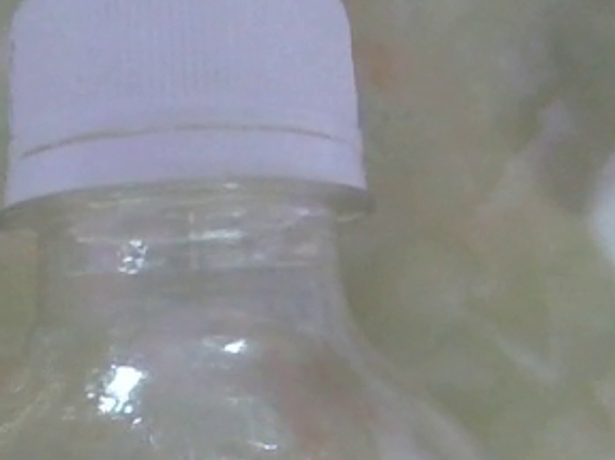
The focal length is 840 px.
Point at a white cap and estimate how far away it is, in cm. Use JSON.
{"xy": [168, 67], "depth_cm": 7.2}
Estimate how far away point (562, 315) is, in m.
0.155
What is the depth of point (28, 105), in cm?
7.8
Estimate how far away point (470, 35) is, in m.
0.149
